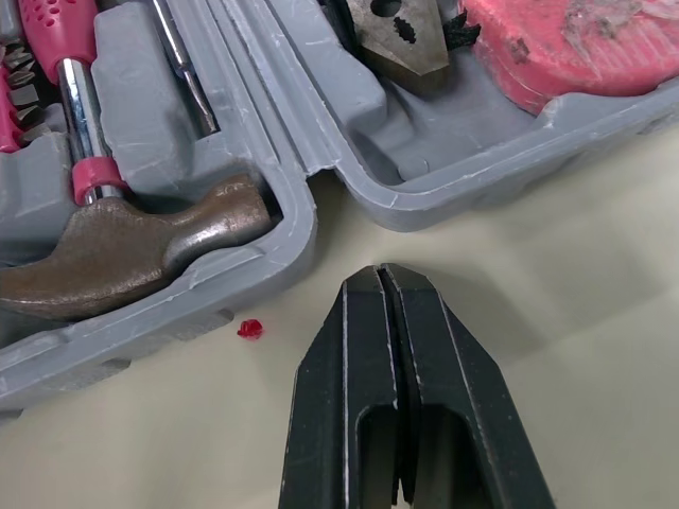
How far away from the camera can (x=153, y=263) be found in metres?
0.091

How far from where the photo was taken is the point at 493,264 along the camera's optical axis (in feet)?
0.331

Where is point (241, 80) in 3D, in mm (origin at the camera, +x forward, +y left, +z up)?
(109, 26, 45)

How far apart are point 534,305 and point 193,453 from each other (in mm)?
84

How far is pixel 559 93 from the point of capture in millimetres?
100

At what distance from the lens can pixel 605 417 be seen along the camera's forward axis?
8.7 cm

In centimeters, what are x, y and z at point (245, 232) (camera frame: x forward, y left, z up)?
(9.4, 2.1, 0.5)

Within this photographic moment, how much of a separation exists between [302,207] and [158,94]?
0.058 m

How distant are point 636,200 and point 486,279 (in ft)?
0.138

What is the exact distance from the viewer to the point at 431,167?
0.105m

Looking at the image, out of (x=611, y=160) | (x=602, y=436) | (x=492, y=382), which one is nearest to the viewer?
(x=492, y=382)

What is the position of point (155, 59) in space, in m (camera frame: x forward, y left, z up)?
(0.120, 0.053, 0.056)

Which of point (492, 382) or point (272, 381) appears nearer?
point (492, 382)

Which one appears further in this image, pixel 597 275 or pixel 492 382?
pixel 597 275

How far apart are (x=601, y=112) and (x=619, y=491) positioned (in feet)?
0.263

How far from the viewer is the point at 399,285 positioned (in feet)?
0.284

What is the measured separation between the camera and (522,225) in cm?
10.3

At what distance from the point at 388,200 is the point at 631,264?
6.0 centimetres

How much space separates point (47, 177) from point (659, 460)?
15.3 centimetres

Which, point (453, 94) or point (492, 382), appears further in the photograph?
point (453, 94)

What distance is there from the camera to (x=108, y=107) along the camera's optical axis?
11.4cm

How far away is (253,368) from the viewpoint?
0.098 metres

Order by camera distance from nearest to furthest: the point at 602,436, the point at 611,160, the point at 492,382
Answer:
the point at 492,382 < the point at 602,436 < the point at 611,160
